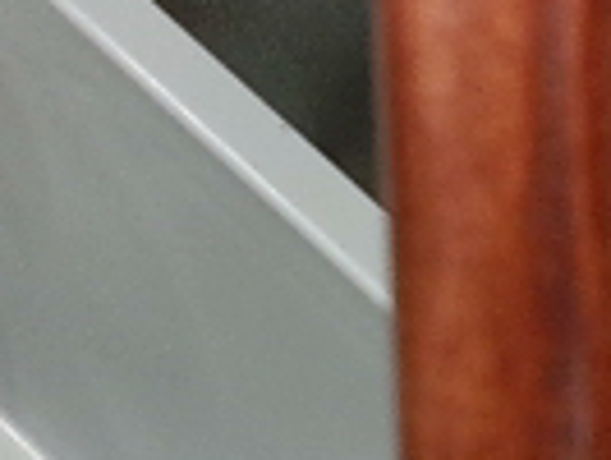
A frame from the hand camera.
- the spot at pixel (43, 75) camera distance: 10 inches
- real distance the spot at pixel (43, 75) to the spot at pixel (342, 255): 3 inches
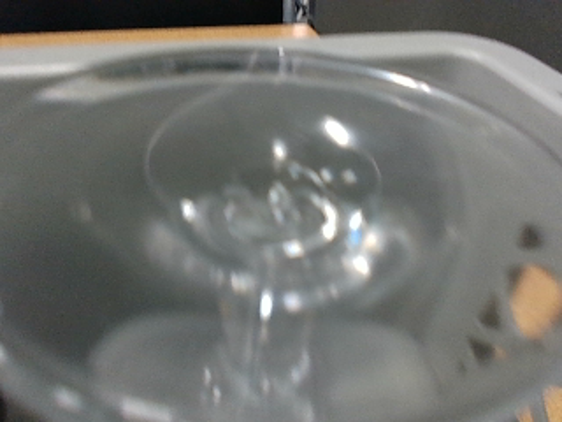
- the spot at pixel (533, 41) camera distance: 13 inches
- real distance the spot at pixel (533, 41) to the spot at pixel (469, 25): 3 inches
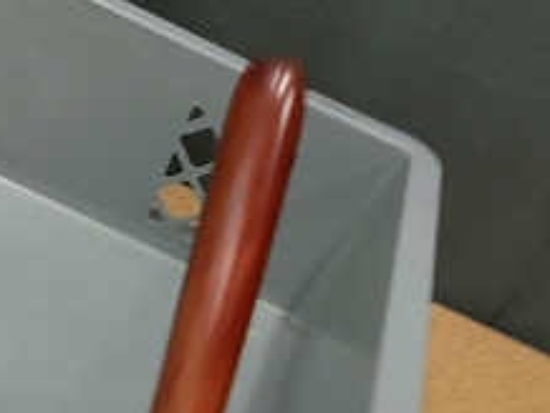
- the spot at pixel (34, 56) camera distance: 15 inches
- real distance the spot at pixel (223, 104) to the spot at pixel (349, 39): 6 inches
